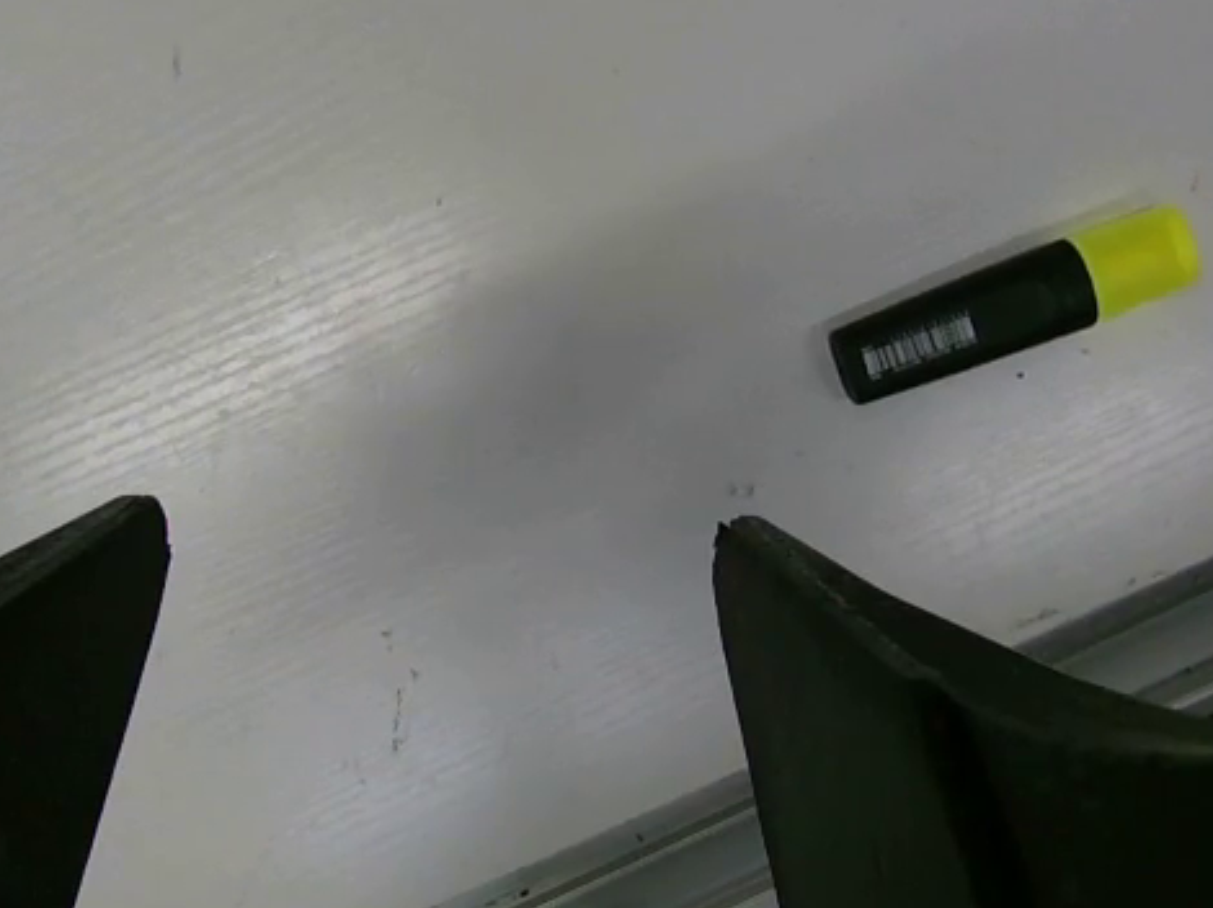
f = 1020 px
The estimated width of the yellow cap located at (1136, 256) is 0.033 m.
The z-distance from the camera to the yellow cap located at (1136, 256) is 0.290 m.
